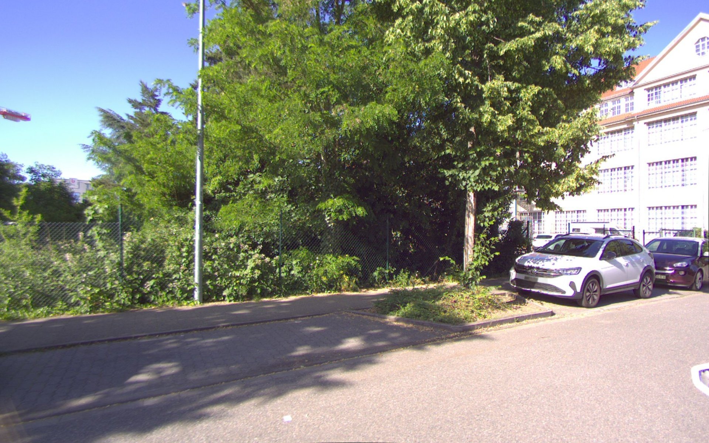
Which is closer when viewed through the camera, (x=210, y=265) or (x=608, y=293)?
(x=210, y=265)

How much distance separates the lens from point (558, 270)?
307 inches

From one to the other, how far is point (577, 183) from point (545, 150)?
0.91m

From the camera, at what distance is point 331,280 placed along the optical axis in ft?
29.2

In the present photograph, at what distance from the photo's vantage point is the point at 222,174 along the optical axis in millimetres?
11260

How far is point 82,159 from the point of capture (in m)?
9.24

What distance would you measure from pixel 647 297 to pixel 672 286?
2.52 m

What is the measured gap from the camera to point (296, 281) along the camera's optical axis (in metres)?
8.49

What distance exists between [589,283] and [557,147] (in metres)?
2.92

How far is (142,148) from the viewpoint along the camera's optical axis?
9291 millimetres

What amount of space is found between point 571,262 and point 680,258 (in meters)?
5.37

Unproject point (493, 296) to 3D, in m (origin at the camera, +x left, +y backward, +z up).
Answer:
(-2.83, -7.55, -1.44)

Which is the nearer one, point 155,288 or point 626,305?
point 155,288

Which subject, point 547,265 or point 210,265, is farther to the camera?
point 547,265

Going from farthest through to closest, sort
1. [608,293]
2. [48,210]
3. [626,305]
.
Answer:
[48,210], [608,293], [626,305]

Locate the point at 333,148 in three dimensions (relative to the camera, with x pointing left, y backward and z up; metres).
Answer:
(0.56, -8.60, 1.73)

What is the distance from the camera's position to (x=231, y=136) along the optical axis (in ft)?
28.1

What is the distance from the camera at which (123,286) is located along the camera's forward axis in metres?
6.63

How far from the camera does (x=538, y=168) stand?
7560 millimetres

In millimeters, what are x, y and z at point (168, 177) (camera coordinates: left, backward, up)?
(6216, -11979, 1495)

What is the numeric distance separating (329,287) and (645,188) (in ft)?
170

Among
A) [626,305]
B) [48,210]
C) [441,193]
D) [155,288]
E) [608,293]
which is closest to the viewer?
[155,288]

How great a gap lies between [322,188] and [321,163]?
1.92ft
